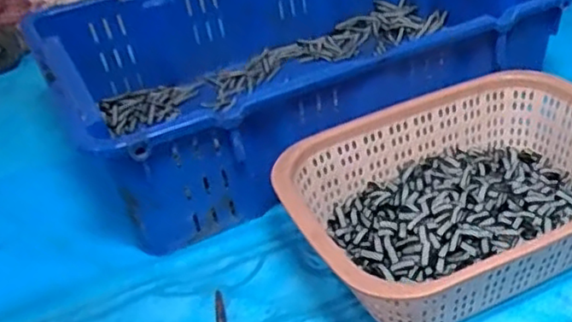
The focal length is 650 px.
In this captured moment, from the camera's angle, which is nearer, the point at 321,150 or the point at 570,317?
the point at 570,317

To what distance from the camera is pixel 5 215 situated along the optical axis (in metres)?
0.97

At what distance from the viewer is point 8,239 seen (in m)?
0.91

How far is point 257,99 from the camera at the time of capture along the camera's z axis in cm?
71.8

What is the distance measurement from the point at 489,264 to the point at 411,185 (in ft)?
0.68

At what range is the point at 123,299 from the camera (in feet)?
2.45

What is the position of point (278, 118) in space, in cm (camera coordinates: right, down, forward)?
(-0.5, -4.7, 74.9)

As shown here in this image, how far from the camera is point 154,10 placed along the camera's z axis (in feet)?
3.67

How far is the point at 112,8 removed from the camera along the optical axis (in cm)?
111.7

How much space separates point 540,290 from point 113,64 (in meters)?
0.78

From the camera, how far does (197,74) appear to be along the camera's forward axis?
45.49 inches

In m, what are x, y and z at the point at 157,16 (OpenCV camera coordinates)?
(-0.202, -0.231, 1.122)

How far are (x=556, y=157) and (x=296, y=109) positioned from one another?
324mm

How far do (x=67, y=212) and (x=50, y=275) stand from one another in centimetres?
11.4

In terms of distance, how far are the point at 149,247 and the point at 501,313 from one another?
410mm

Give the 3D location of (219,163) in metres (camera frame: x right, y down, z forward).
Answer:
(-0.070, 0.005, 0.747)

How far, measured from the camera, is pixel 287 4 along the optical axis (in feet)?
3.85

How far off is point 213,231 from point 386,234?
9.02 inches

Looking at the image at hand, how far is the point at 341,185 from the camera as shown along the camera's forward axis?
769mm
